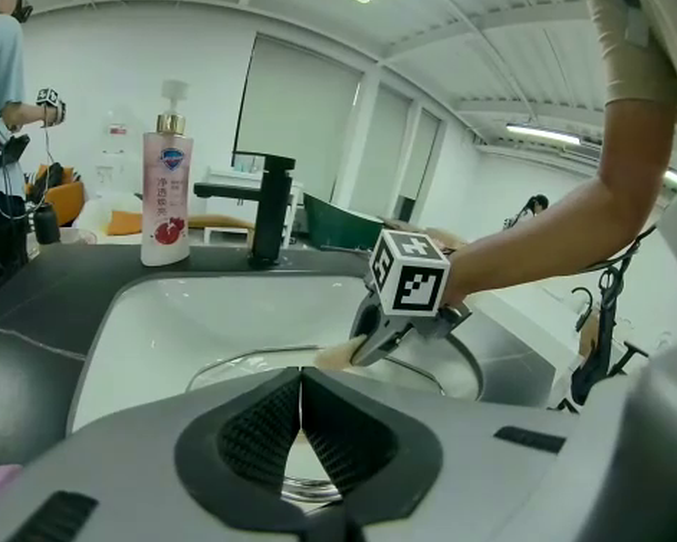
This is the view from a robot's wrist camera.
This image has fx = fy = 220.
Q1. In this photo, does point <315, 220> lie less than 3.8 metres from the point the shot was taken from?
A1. Yes.

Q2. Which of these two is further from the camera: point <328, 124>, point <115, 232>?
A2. point <328, 124>

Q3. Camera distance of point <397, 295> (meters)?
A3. 0.23

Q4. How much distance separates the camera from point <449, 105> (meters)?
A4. 3.20

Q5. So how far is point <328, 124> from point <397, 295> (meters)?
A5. 3.29

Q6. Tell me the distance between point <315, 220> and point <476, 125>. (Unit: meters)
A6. 4.06

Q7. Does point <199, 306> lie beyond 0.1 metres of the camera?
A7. Yes.

